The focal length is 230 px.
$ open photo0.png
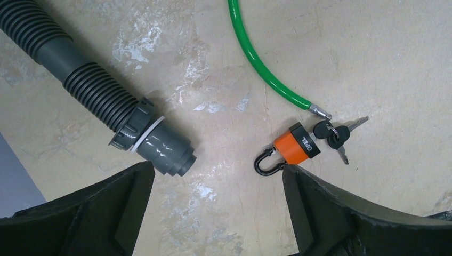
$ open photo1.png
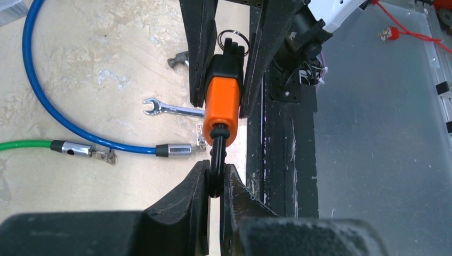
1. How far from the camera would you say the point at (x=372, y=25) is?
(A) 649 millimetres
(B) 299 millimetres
(A)
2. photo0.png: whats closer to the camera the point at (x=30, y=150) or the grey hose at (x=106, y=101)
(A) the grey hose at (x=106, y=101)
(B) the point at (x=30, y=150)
(A)
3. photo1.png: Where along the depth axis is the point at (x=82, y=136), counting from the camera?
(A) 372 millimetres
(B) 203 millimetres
(A)
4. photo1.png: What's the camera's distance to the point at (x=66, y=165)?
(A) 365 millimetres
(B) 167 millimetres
(A)
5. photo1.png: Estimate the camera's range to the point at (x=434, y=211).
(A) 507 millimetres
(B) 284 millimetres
(A)
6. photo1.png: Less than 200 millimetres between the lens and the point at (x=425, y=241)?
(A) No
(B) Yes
(A)
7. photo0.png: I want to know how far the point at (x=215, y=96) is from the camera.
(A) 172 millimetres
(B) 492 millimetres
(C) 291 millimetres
(C)
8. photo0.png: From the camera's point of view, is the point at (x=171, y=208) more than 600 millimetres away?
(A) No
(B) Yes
(A)
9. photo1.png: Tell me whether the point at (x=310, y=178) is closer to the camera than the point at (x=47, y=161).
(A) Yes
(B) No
(B)
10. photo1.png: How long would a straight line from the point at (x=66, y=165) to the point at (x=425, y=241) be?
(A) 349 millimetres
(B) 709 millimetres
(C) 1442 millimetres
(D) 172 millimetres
(B)
